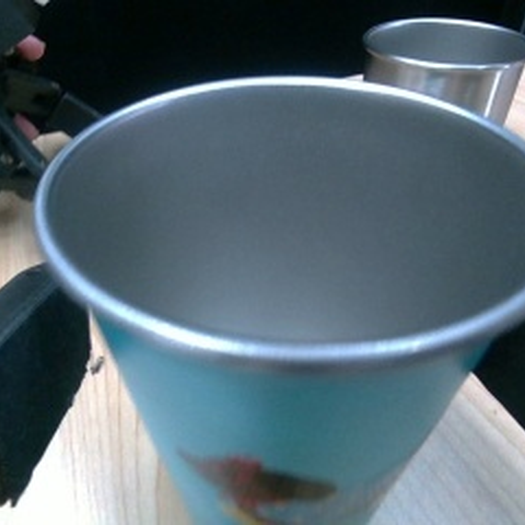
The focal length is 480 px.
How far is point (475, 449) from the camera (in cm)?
15.7
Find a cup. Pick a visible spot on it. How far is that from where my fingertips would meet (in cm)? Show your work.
Where the fingertips would meet: at (268, 290), depth: about 11.2 cm
Cup: at (475, 49), depth: about 24.9 cm
Forward = object depth - fingertip depth = 24.9 - 11.2 = 13.7 cm
Right of the fingertips: about 12.0 cm
Down from the fingertips: about -11.9 cm
Total distance = sqrt(forward^2 + right^2 + down^2) = sqrt(13.7^2 + 12.0^2 + (-11.9)^2) = 21.8 cm
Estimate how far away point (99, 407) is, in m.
0.175
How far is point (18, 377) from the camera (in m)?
0.067
